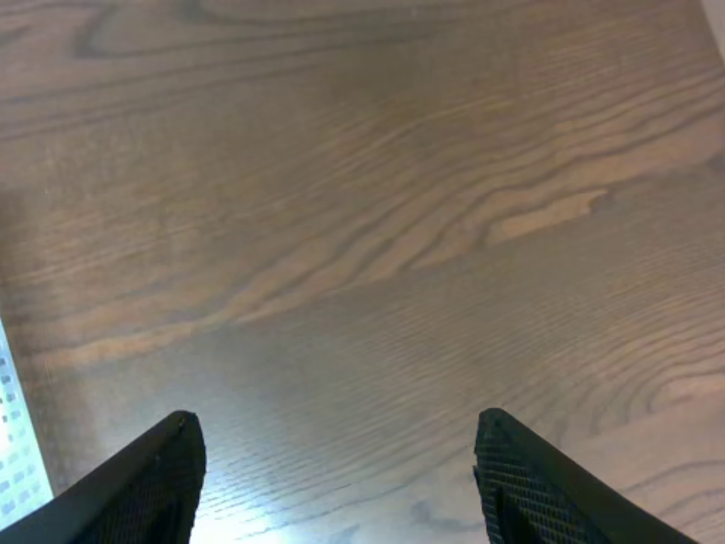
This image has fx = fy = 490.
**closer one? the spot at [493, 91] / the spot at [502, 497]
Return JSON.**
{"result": "spot at [502, 497]"}

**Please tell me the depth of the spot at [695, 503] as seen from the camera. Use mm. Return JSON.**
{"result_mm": 433}

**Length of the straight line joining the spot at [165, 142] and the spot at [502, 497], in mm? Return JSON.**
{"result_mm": 390}

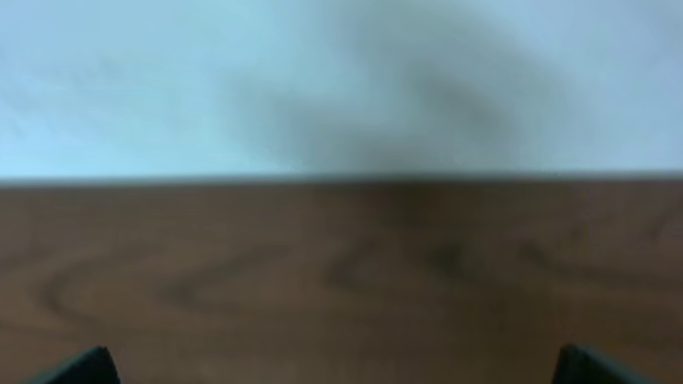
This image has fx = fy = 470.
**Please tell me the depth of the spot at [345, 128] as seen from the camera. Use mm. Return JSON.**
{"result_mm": 389}

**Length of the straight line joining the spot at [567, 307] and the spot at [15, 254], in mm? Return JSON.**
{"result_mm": 465}

